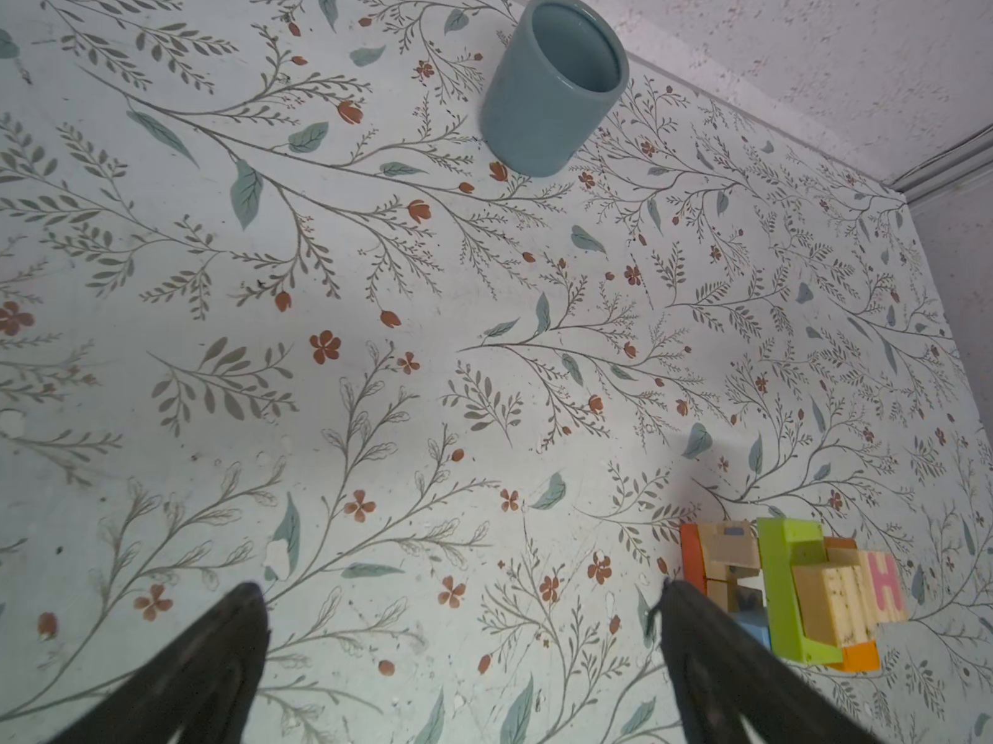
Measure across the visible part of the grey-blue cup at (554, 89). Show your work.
Real size ≈ 7.4 cm
Endpoints: (499, 64), (607, 113)
Apparent size = √((607 − 499)² + (113 − 64)²) = 119 px
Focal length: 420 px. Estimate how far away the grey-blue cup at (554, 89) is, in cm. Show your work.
Depth = focal length × real size / apparent size = 420 × 7.4 / 119 = 26.1 cm
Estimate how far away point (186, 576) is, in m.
0.176
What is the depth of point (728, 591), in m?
0.242
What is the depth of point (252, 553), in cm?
18.7
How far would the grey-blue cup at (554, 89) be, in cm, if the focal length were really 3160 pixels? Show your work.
Depth = focal length × real size / apparent size = 3160 × 7.4 / 119 = 196.5 cm
